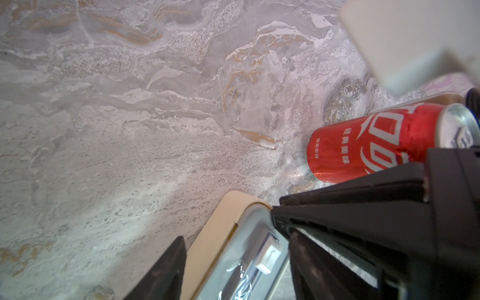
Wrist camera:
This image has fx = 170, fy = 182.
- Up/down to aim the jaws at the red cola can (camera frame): up
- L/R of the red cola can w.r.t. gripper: right
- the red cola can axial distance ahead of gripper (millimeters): 68
